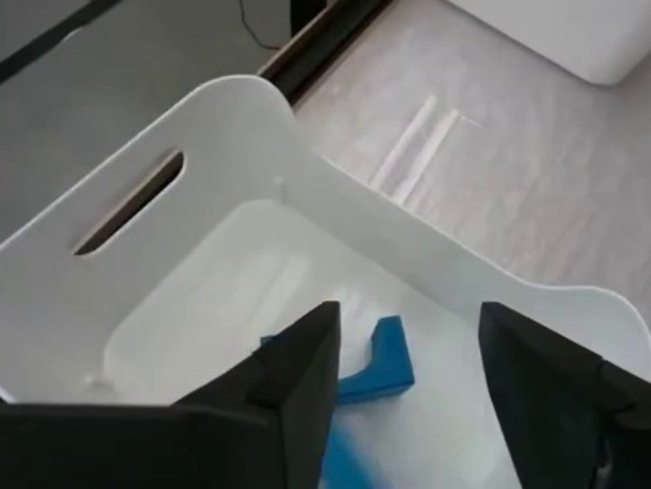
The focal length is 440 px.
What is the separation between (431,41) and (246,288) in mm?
231

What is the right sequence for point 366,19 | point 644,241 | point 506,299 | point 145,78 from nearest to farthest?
1. point 506,299
2. point 644,241
3. point 366,19
4. point 145,78

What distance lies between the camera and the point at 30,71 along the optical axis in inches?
52.96

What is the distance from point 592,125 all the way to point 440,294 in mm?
182

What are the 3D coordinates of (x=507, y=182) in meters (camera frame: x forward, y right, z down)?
(0.267, 0.114, -0.039)

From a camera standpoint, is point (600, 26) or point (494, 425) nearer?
point (494, 425)

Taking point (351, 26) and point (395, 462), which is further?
point (351, 26)

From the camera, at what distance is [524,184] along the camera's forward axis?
26.7 cm

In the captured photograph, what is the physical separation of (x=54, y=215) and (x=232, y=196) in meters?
0.094

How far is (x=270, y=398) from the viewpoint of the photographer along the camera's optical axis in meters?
0.063

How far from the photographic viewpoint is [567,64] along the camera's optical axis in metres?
0.308

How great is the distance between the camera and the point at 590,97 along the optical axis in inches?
11.95

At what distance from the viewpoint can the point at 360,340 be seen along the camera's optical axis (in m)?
0.215

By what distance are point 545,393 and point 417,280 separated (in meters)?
0.151

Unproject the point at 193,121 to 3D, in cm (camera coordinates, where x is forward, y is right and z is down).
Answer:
(18.3, -5.3, -5.0)

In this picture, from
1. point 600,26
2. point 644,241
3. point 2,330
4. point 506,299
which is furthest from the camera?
point 600,26

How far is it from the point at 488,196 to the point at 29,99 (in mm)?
1442

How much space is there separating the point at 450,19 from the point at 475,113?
0.095m

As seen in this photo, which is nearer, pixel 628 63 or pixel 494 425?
pixel 494 425

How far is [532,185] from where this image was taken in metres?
0.266

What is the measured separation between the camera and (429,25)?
0.329 metres

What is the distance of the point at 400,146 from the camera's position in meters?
0.276

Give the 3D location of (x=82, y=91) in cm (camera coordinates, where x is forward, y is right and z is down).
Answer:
(131.2, -69.7, -43.9)
